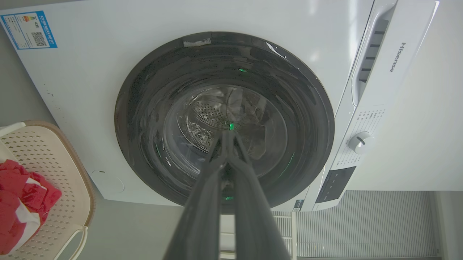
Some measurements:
breadth of the control dial at (362, 142) (cm) = 5.6
